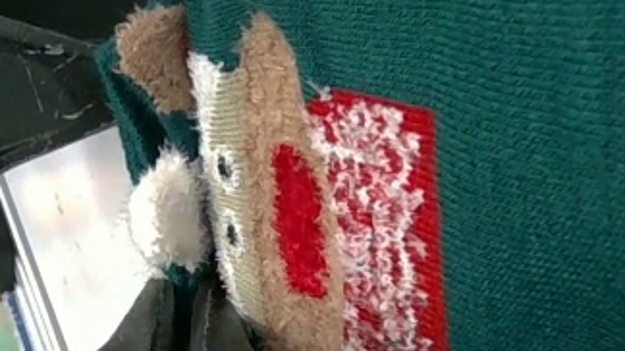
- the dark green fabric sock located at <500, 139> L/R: right
